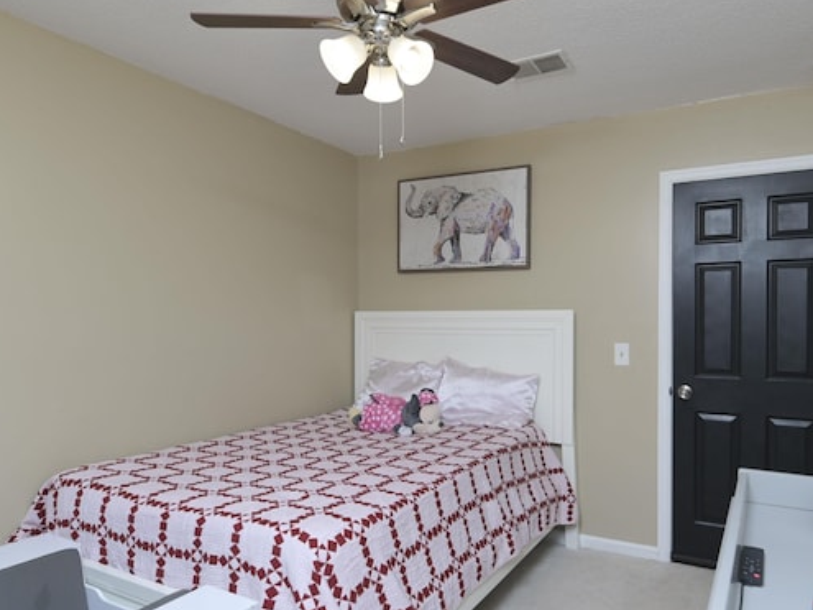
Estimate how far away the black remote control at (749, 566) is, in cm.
114.3
